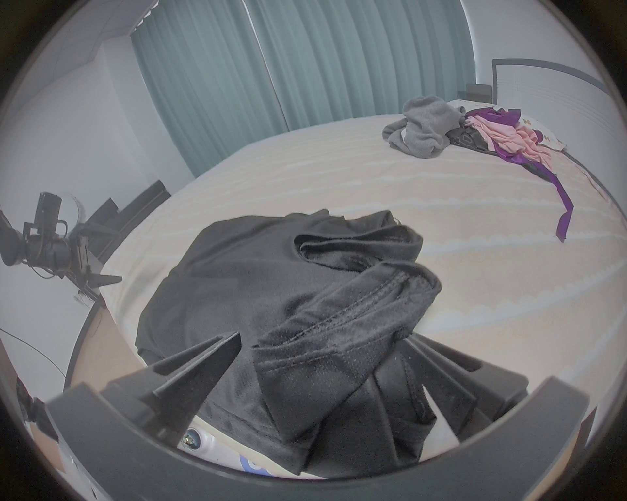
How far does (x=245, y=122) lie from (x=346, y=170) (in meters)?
1.73

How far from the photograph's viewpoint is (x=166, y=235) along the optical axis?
367 mm

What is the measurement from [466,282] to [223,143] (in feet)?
7.40

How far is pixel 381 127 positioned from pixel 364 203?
2.013ft

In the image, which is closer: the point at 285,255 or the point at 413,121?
the point at 285,255

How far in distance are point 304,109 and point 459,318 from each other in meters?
1.71

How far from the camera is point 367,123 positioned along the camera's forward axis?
0.71 meters

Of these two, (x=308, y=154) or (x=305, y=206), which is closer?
(x=305, y=206)

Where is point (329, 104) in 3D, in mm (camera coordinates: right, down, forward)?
(135, -1226, 1144)

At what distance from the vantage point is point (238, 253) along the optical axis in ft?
0.59

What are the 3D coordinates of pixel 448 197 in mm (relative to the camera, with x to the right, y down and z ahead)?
(186, -74, 189)

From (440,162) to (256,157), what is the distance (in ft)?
2.32

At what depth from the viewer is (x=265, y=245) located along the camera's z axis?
17.1 centimetres

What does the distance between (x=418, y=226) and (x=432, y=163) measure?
0.20 meters

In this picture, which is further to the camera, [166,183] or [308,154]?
[166,183]

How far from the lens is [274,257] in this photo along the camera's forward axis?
6.06 inches

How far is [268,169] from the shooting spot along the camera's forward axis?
0.46 meters

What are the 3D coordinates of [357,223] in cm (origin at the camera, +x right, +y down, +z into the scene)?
(4.7, -2.8, 17.4)

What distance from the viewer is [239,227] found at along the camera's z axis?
8.22 inches

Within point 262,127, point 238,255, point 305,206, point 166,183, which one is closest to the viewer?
point 238,255

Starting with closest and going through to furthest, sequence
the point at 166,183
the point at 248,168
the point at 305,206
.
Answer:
the point at 305,206
the point at 248,168
the point at 166,183

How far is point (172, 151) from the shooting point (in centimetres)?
163.5

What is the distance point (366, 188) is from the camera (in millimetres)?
245
